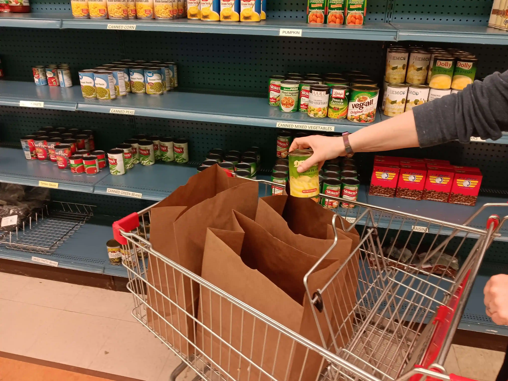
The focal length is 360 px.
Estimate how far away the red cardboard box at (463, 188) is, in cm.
185.6
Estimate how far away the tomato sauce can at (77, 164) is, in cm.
217.2
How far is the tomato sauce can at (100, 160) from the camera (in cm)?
224.0
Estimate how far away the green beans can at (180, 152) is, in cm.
231.1
